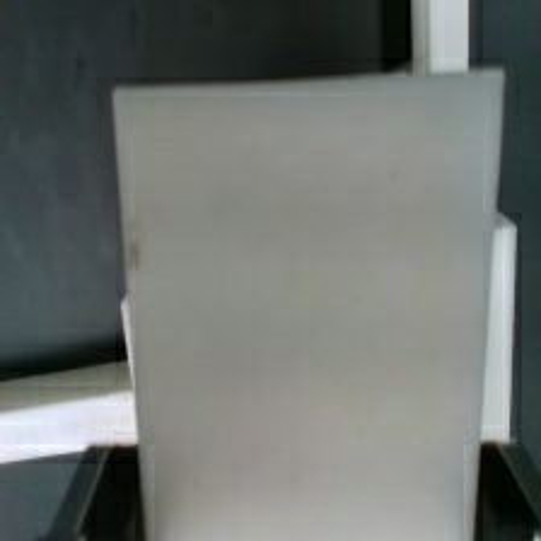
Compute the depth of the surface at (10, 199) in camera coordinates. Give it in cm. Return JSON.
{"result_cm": 25.3}
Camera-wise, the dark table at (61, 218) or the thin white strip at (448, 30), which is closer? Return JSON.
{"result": "thin white strip"}
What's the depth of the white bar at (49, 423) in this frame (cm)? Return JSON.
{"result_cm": 24.5}
